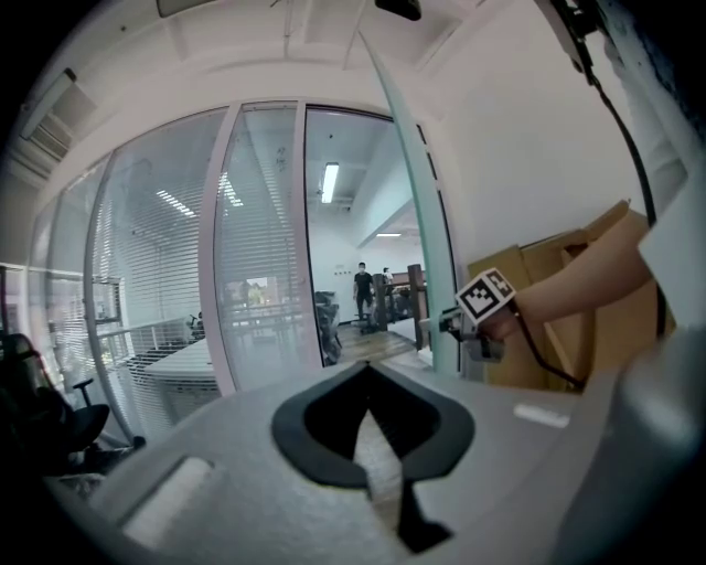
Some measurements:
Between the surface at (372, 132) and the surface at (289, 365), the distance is 326.1 cm.
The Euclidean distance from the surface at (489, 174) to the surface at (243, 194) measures 139.6 cm.
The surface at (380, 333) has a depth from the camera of 316.9 cm.
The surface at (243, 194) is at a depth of 62.3 cm.
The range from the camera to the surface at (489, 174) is 79.1 cm.
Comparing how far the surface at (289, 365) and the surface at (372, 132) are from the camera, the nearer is the surface at (289, 365).
